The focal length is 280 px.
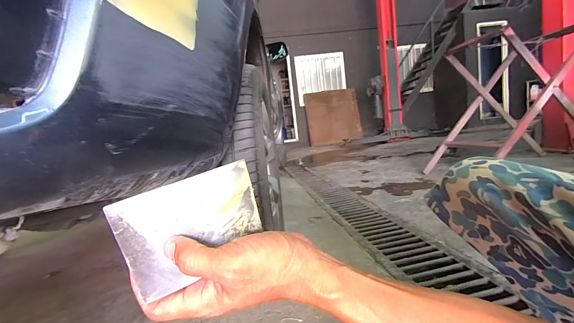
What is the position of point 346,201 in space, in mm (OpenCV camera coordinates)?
(401, 266, 1852)

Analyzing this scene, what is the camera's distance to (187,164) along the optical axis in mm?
469

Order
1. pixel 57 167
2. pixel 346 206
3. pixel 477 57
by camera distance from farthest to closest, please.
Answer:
1. pixel 477 57
2. pixel 346 206
3. pixel 57 167

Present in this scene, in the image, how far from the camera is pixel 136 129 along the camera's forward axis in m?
0.326

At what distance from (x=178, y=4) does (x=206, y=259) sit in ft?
1.092

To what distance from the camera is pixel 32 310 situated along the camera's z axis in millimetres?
924

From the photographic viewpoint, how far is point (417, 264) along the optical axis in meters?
0.994

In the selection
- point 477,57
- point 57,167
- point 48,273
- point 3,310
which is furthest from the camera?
point 477,57

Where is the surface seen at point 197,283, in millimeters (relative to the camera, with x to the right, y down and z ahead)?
(-69, 95, 215)

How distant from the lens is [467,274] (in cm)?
88.8

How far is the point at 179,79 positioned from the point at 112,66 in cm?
10.7

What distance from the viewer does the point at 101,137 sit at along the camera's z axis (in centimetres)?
28.7

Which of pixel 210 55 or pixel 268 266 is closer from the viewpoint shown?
pixel 268 266

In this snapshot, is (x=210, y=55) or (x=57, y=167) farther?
(x=210, y=55)

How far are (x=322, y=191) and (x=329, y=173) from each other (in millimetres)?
719

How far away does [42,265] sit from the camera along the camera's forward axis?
48.19 inches

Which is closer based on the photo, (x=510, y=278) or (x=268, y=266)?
(x=268, y=266)

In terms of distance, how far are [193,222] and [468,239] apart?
0.455 metres

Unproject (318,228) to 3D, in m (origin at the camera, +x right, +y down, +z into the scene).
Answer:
(0.158, 0.334, 1.382)

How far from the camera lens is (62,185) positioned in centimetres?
28.5

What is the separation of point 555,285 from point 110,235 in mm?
1714

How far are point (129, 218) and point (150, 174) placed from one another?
179mm

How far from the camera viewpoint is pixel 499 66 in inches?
86.08
